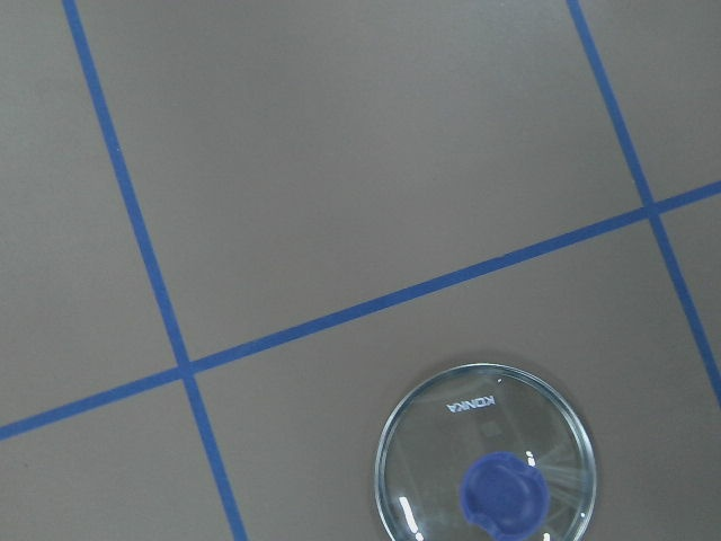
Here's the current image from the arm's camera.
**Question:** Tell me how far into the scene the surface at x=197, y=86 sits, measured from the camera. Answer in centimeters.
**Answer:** Depth: 42.9 cm.

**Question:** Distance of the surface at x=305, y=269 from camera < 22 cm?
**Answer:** No.

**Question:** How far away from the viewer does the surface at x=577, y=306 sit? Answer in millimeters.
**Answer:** Approximately 430 mm.

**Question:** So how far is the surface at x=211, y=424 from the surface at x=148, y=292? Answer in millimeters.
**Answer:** It's about 116 mm.

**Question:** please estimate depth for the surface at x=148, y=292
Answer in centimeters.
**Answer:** It's about 41.8 cm away.

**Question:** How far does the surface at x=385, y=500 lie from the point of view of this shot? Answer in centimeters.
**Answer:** I'd estimate 40.9 cm.

